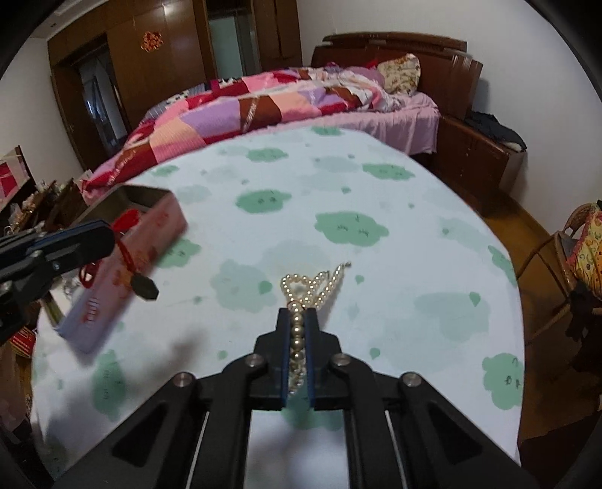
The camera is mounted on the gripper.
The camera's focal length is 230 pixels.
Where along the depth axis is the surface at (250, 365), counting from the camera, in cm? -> 7.5 centimeters.
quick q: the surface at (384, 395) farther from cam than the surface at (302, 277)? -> No.
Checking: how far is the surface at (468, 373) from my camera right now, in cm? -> 10.7 centimeters.
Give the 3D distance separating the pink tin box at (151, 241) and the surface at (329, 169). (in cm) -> 23.4 centimeters.
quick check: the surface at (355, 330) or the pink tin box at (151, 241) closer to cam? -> The surface at (355, 330).
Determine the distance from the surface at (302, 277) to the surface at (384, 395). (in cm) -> 12.3 centimeters.
